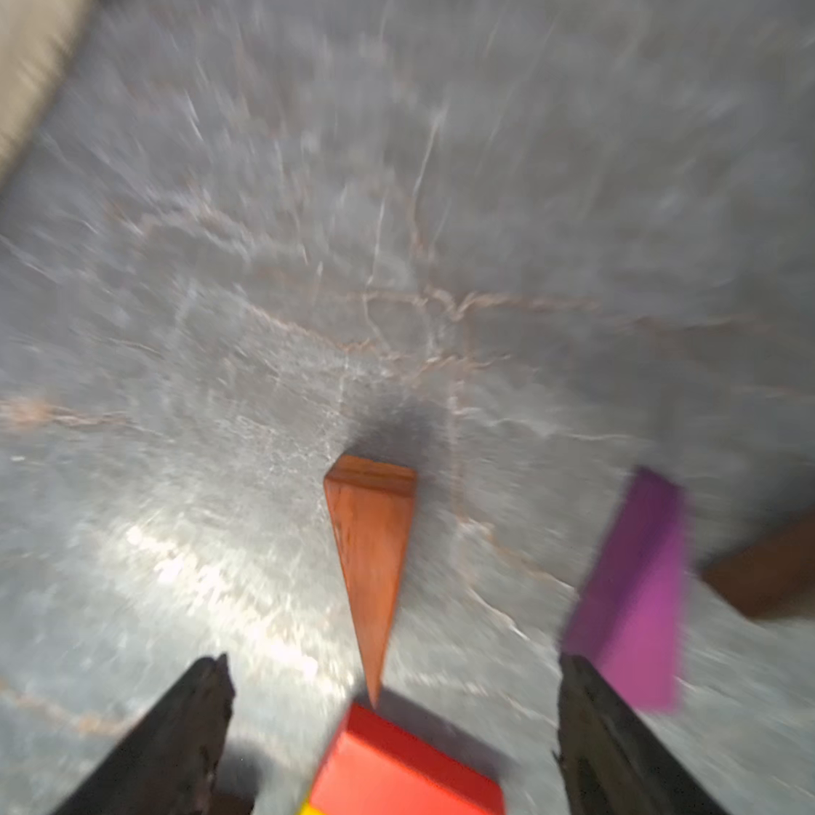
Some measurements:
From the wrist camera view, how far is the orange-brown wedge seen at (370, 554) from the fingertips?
approx. 4.2 centimetres
